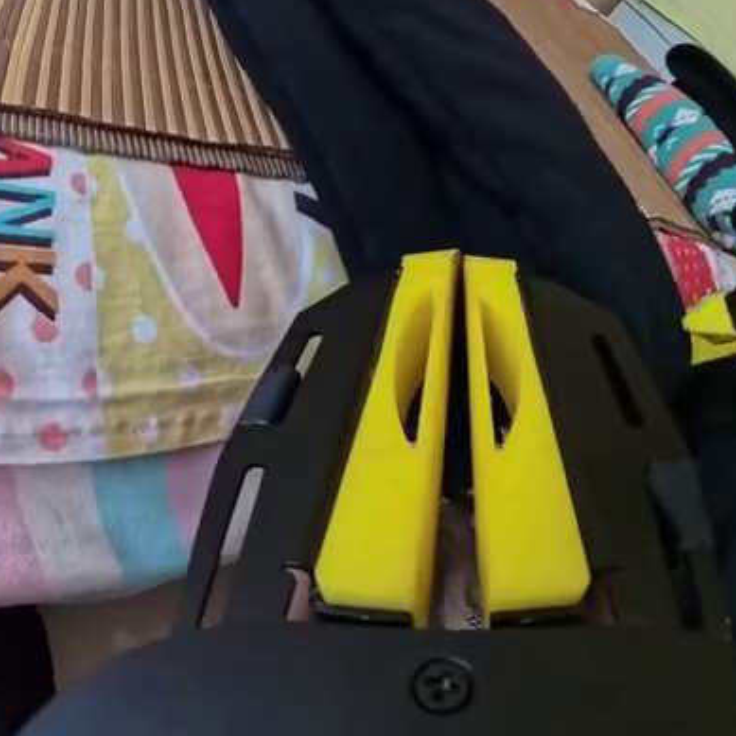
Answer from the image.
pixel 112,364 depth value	7.2 inches
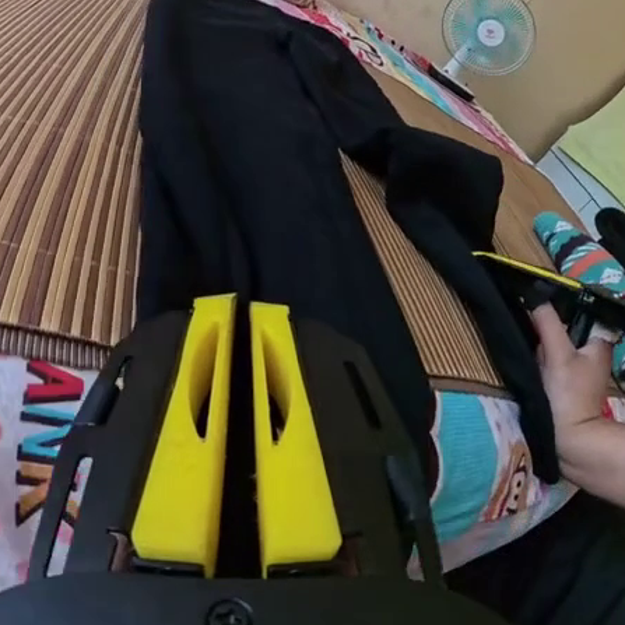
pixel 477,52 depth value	55.3 inches
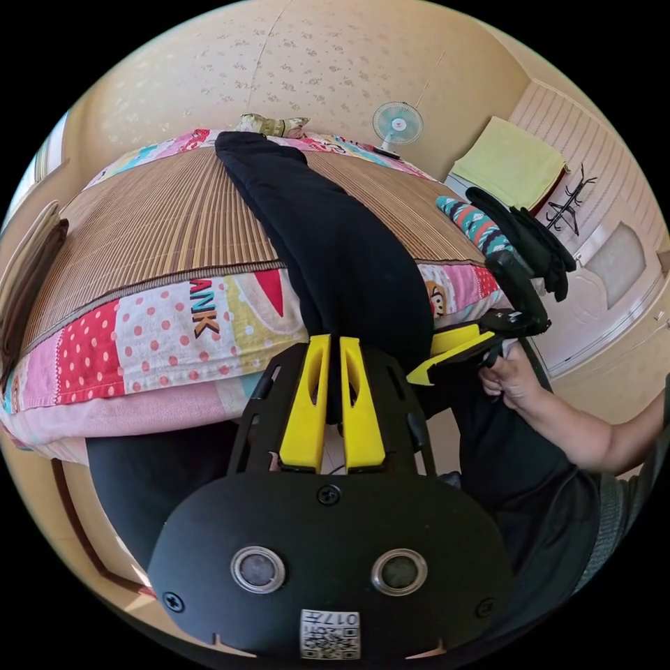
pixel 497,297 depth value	17.6 inches
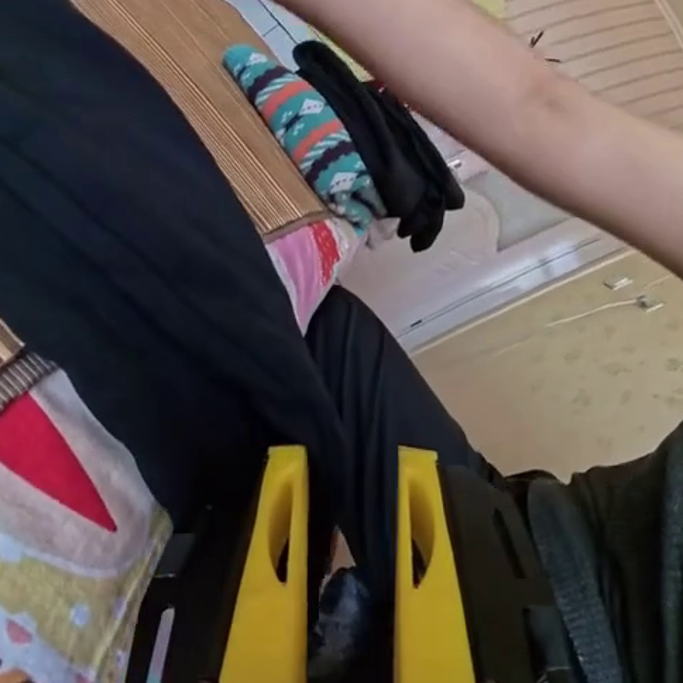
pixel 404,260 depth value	103.9 inches
